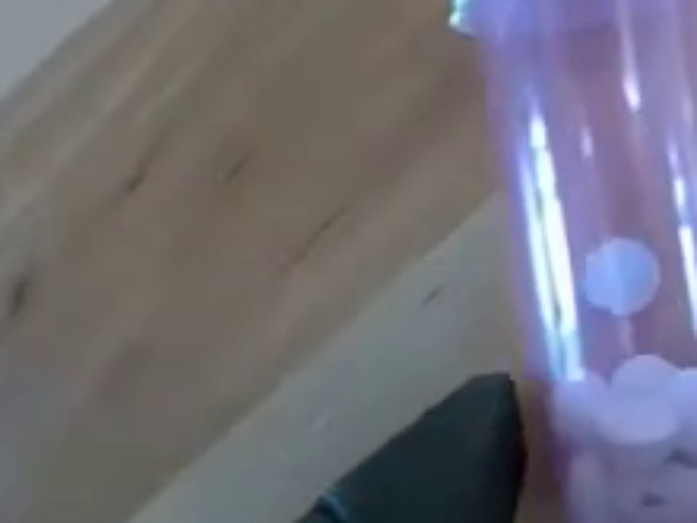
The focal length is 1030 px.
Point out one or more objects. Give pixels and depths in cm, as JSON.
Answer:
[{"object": "pink medicine bottle", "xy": [619, 274], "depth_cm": 9.3}]

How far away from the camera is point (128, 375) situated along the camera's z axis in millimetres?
115

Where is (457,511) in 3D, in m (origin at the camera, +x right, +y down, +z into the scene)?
(0.008, 0.018, 0.074)

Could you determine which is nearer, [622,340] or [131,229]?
[622,340]

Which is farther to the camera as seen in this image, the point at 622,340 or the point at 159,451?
the point at 159,451

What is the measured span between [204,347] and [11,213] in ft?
0.08

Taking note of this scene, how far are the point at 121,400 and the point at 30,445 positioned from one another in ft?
0.03

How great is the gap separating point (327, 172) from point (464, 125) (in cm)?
1.6

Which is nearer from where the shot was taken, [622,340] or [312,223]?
[622,340]

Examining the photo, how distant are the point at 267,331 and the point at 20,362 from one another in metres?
0.03

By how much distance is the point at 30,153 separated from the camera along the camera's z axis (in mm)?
119

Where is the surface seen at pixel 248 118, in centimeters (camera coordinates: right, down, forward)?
(-1.0, -1.6, 11.6)

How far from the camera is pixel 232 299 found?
11.4 centimetres

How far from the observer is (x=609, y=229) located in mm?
93

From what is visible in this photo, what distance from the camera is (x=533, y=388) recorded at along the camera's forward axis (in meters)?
0.11

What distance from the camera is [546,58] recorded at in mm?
95

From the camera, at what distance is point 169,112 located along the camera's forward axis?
11.7cm

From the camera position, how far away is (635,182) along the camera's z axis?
9.3cm
